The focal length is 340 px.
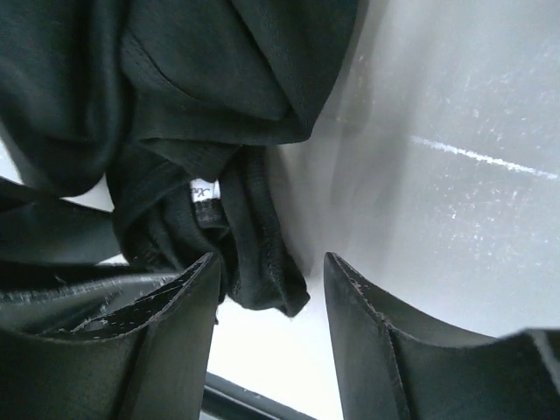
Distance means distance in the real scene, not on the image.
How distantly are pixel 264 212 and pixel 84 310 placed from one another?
8.7cm

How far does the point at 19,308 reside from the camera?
0.390 ft

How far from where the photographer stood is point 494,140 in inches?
5.22

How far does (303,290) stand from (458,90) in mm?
112

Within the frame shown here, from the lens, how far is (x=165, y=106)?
128 millimetres

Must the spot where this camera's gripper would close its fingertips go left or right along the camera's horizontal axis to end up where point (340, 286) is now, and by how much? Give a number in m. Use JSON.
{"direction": "right", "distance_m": 0.023}

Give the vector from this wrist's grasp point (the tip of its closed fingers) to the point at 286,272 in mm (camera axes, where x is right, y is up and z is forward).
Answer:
(7, -9, 19)

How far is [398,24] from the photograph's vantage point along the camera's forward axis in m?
0.129

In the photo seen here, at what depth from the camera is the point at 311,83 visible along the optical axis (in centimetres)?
12.4

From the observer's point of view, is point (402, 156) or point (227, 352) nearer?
point (402, 156)

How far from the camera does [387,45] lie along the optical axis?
0.435ft

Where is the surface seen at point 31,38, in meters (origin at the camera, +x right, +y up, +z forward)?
(-0.077, 0.054, 0.105)

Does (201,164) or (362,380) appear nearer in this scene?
(362,380)

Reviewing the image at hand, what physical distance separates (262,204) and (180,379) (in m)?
0.085

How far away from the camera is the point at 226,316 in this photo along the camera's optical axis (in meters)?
0.211

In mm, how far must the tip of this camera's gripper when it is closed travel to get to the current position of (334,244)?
38

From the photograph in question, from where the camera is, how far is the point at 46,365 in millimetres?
41

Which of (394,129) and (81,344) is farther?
(394,129)

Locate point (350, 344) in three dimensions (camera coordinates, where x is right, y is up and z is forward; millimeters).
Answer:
(20, -36, 95)

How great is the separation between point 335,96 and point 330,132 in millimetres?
15

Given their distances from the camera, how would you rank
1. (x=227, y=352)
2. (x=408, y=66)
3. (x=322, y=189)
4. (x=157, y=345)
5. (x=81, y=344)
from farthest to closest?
1. (x=227, y=352)
2. (x=322, y=189)
3. (x=408, y=66)
4. (x=157, y=345)
5. (x=81, y=344)

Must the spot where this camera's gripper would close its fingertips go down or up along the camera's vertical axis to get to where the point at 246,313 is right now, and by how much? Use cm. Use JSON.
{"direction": "down", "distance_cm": 4.0}

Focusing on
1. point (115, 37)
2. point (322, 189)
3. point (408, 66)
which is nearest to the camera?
point (115, 37)

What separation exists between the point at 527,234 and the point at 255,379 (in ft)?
0.576

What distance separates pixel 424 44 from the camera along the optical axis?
12.9 centimetres

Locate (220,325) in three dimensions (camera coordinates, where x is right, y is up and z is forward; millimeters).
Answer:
(-37, -71, 215)

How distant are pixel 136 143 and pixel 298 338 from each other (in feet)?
0.447
